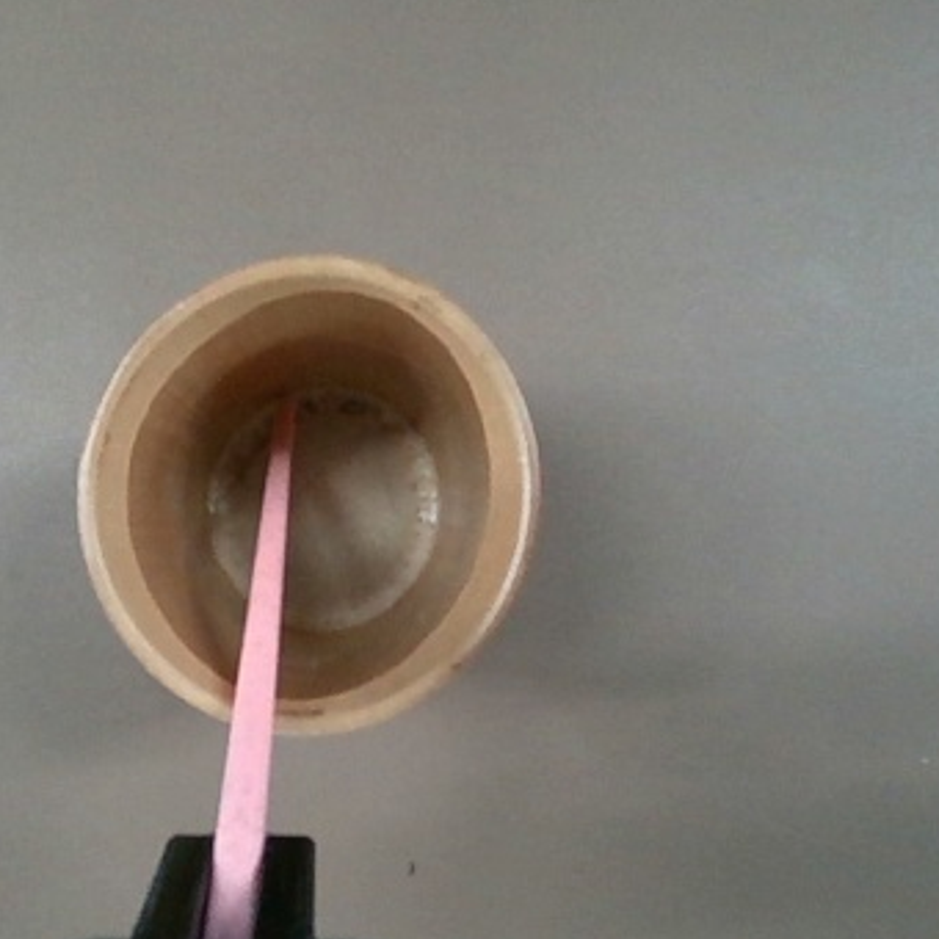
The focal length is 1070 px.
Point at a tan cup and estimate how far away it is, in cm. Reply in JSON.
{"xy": [412, 509], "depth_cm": 30.2}
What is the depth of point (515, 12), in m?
0.312
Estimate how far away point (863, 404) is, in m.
0.307
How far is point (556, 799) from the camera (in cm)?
30.9
